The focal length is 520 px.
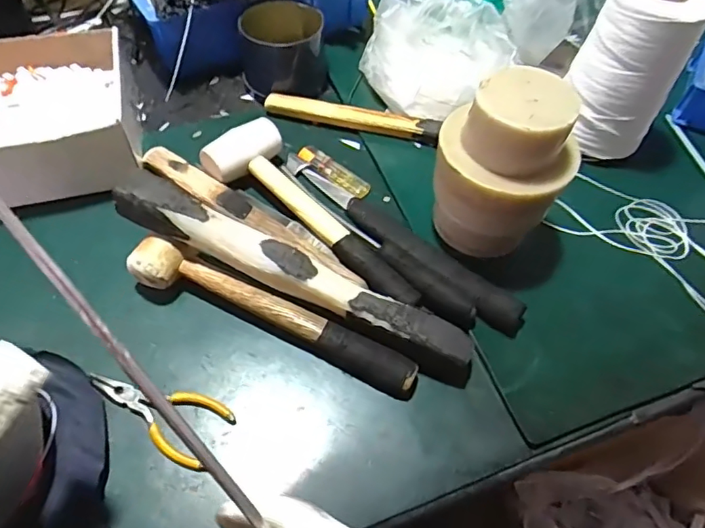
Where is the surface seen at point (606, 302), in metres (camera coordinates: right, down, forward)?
(0.237, 0.036, 0.498)

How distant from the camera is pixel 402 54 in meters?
0.574

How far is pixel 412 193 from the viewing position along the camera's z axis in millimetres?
552

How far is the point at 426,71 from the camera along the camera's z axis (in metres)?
0.565

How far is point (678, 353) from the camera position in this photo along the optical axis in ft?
1.538

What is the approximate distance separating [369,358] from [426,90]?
1.009 feet

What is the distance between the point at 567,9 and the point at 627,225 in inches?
9.06

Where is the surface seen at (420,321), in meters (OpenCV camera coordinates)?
(0.054, 0.047, 0.421)

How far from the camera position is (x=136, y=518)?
0.359 meters

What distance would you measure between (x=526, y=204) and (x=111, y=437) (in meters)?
0.372

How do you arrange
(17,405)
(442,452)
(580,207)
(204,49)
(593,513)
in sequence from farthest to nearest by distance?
1. (593,513)
2. (204,49)
3. (580,207)
4. (442,452)
5. (17,405)

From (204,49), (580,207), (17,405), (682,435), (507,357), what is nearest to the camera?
(17,405)

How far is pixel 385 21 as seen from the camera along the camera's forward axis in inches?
23.30

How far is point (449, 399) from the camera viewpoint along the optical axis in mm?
427

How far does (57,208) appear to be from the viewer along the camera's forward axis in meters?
0.514

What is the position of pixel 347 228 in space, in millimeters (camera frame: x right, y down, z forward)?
(-5, -33, 496)

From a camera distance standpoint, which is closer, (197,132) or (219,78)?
(197,132)

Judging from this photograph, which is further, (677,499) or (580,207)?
(677,499)

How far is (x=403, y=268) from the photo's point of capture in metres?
0.469

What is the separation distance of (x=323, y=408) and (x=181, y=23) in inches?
17.73

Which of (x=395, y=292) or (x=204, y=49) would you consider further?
(x=204, y=49)

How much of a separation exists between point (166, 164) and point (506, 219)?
34.1cm

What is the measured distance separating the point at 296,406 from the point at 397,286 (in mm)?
133
